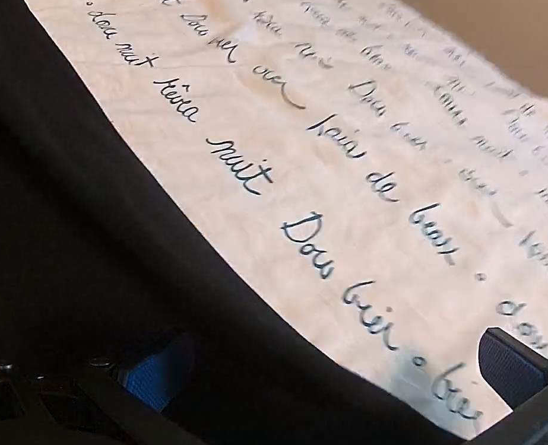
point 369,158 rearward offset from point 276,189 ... 39mm.
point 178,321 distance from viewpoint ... 148mm.
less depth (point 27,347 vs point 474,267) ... Point 27,347.
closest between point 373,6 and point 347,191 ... Point 347,191.
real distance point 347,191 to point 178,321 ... 125mm.
